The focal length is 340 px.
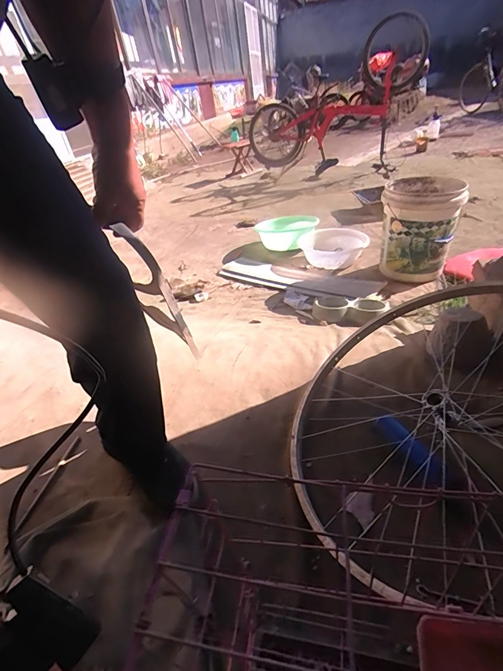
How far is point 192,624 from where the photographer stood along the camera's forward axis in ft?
1.651

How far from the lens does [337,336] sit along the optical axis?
1.054 meters

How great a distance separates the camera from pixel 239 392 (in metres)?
0.875

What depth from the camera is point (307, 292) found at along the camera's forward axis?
1420mm

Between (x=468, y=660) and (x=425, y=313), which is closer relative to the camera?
(x=468, y=660)

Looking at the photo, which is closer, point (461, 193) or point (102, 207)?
point (102, 207)

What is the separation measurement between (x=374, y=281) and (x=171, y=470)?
1073mm

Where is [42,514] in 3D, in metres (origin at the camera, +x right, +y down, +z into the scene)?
(-0.386, 0.331, 0.635)

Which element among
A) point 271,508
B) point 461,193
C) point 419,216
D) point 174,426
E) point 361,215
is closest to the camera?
point 271,508

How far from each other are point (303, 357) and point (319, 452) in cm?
31.5

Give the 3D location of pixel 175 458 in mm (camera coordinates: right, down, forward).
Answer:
(-153, 247, 692)

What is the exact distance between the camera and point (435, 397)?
1.874 ft

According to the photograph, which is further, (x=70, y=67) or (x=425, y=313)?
(x=425, y=313)

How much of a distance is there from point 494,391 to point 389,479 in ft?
1.181

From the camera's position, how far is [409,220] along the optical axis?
51.01 inches

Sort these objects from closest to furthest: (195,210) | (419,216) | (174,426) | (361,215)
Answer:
1. (174,426)
2. (419,216)
3. (361,215)
4. (195,210)

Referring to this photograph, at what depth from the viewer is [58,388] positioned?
98.4cm

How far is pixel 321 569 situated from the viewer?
0.548 meters

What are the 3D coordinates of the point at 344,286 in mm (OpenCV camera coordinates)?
(384, -202, 1425)

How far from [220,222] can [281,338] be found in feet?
4.742

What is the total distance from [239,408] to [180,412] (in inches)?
5.72

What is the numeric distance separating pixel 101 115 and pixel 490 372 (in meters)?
0.888

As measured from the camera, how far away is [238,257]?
185.5cm
